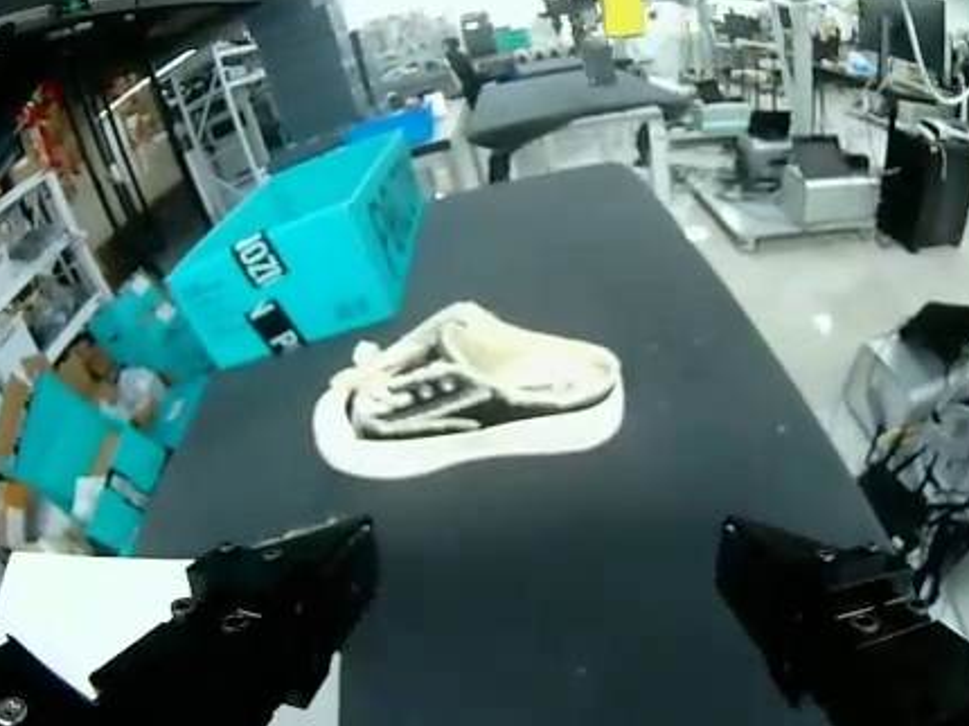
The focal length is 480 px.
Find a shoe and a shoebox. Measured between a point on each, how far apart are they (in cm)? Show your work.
Shoe: at (474, 386), depth ~ 31.5 cm
Shoebox: at (309, 262), depth ~ 48.7 cm
Gap across the image ~ 25.5 cm
Depth gap = 48.7 - 31.5 = 17.2 cm
Total distance = sqrt(gap across the image**2 + depth gap**2) = sqrt(25.5**2 + 17.2**2) = 30.8 cm
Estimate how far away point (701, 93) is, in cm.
281.5
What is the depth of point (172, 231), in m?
2.862
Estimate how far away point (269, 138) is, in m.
3.101
